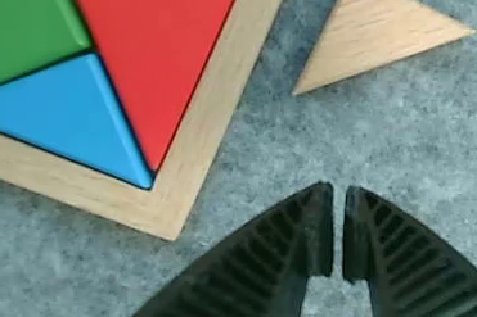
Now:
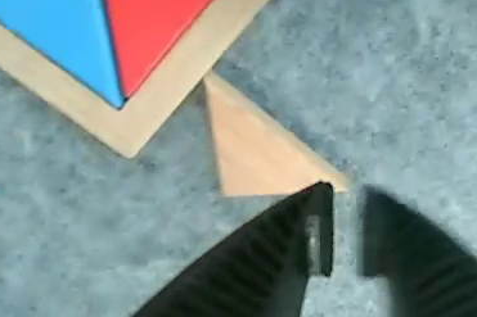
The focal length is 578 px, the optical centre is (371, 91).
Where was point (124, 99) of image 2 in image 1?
[151, 178]
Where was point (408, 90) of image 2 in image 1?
[431, 93]
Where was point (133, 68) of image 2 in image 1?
[153, 143]
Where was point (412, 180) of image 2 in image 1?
[465, 188]
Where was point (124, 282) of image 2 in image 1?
out of view
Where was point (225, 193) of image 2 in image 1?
hidden
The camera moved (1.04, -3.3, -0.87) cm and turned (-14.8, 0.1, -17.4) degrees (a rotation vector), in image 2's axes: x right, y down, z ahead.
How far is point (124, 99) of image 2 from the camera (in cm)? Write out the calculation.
Match in image 1: (151, 178)
Lens distortion: small
Corrected for the turn = (151, 178) rotated by (14.8, -0.1, 17.4) degrees = (154, -41)
Disparity in y = -41 - 99 = -140 px
Pixels from centre = -41 - 91 = -132 px
Depth = (focal length · move down - pixels from centre · move ahead) / disparity = (578 · (-3.3) - (-132) · (-0.87)) / (-140) = (-1907.4 - 114.84) / (-140) = -2022.24 / (-140) = 14.4 cm
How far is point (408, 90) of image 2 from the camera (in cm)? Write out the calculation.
Match in image 1: (431, 93)
Lens distortion: small
Corrected for the turn = (431, 93) rotated by (14.8, -0.1, 17.4) degrees = (451, -39)
Disparity in y = -39 - 90 = -129 px
Pixels from centre = -39 - 91 = -130 px
Depth = (focal length · move down - pixels from centre · move ahead) / disparity = (578 · (-3.3) - (-130) · (-0.87)) / (-129) = (-1907.4 - 113.1) / (-129) = -2020.5 / (-129) = 15.7 cm
